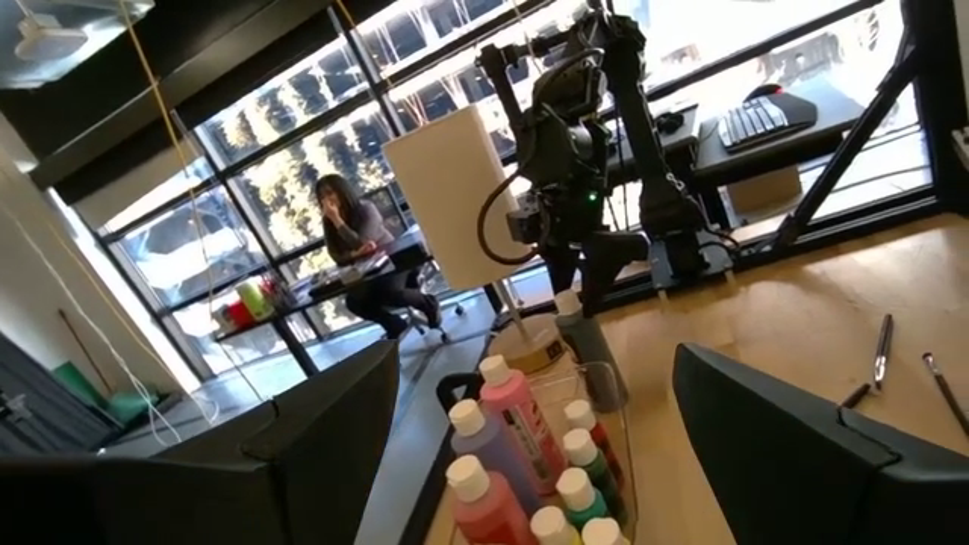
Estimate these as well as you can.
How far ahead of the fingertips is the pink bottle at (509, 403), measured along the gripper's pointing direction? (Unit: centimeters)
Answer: About 32.7 cm.
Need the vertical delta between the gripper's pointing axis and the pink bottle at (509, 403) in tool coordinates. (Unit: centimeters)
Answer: 23.4 cm down.
